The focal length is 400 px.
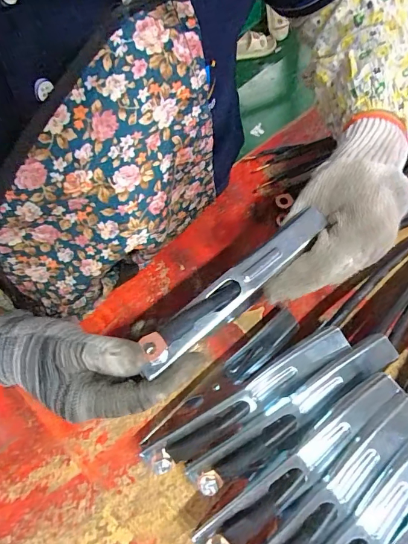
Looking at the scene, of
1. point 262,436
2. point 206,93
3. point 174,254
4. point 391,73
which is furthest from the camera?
point 174,254

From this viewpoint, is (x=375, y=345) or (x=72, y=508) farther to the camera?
(x=72, y=508)

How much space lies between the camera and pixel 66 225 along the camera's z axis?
243 millimetres

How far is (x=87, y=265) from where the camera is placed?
25.7 cm

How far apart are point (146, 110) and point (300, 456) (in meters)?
0.23

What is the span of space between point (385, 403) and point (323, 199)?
142 mm

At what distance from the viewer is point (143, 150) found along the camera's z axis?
0.735ft

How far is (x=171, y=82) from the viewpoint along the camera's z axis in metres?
0.21

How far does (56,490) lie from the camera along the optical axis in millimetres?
307

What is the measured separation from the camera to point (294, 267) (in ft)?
0.93

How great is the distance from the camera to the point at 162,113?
8.65 inches

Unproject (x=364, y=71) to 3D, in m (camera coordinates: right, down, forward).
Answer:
(0.120, -0.150, 0.297)

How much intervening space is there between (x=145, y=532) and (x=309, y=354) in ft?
0.58

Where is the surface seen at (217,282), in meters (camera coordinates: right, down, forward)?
(0.009, 0.007, 0.274)

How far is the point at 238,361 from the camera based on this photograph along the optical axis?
0.34 metres

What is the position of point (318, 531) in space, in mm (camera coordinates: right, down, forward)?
(69, 155, 238)

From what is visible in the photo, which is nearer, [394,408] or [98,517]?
[394,408]

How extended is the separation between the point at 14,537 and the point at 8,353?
0.15m

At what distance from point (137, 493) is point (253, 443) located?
104 mm

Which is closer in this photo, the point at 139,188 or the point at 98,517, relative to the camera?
the point at 139,188

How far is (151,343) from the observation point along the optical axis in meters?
0.25

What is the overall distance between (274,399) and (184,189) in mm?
166

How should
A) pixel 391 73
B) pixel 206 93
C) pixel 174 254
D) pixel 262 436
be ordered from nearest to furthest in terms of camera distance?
pixel 206 93, pixel 262 436, pixel 391 73, pixel 174 254
